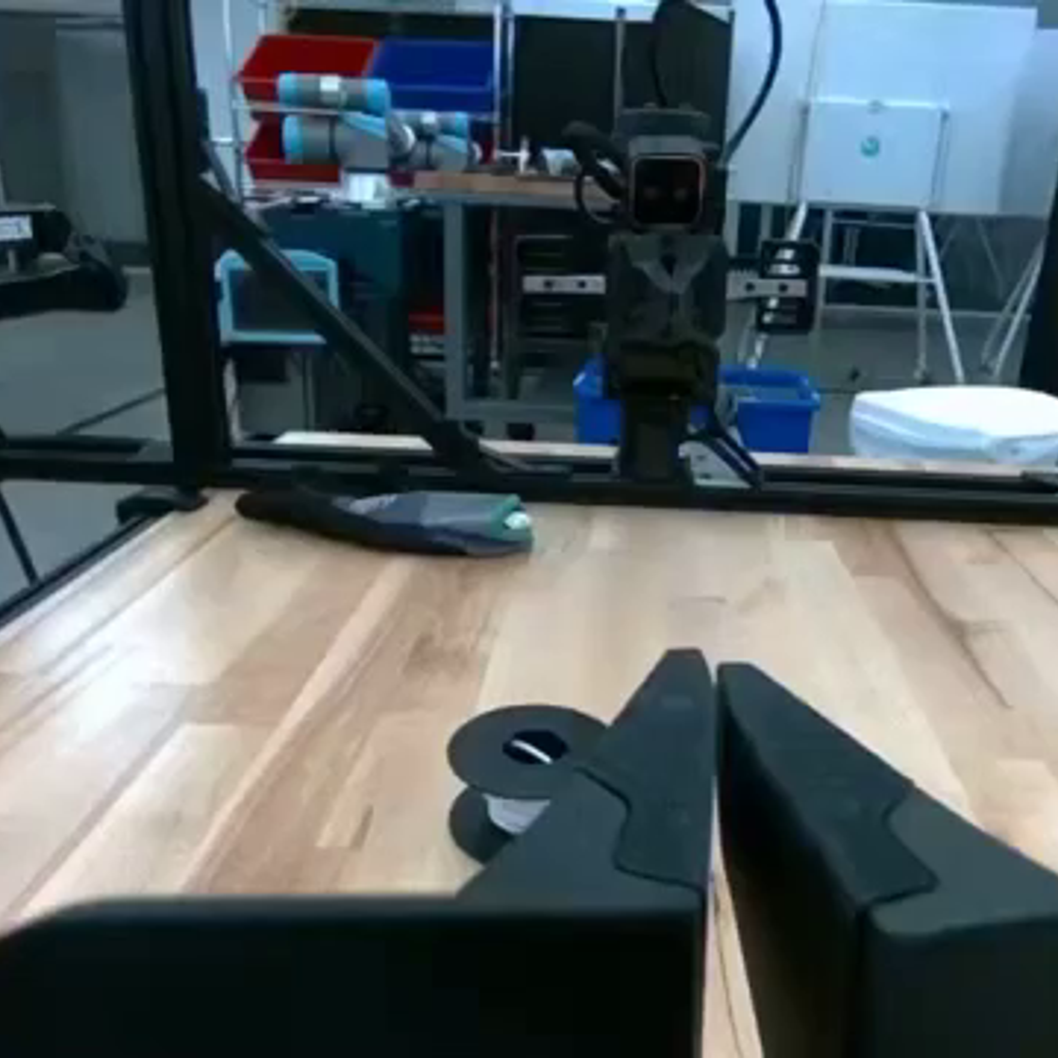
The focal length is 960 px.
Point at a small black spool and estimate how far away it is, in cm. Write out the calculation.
Pixel: (518, 745)
Edge pixels: (450, 817), (560, 707)
Apparent span = √((560 - 450)² + (817 - 707)²) = 156 px
Real span ≈ 6.2 cm
Depth = focal length · real span / apparent span = 960 · 6.2 / 156 = 38.2 cm
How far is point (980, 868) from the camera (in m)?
0.062
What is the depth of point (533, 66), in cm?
421.2
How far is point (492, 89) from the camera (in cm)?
425.0
